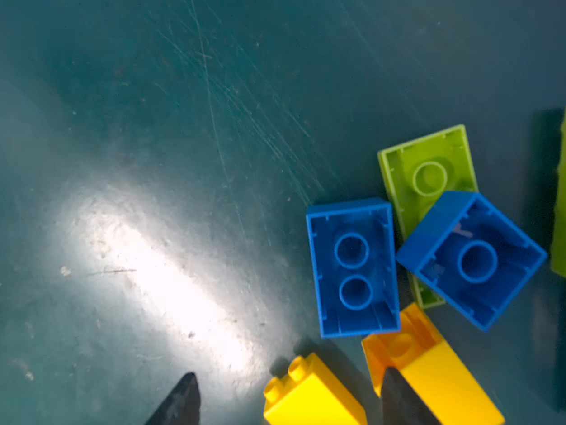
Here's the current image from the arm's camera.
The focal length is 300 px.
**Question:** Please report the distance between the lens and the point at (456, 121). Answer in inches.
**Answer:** 5.0in

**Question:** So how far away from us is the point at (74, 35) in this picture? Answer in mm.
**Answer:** 137mm

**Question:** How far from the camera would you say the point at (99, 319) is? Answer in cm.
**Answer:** 15.6cm

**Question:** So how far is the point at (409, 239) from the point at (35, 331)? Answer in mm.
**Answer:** 192mm

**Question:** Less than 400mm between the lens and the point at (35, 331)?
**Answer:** yes

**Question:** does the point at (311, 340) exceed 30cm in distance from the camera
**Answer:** no

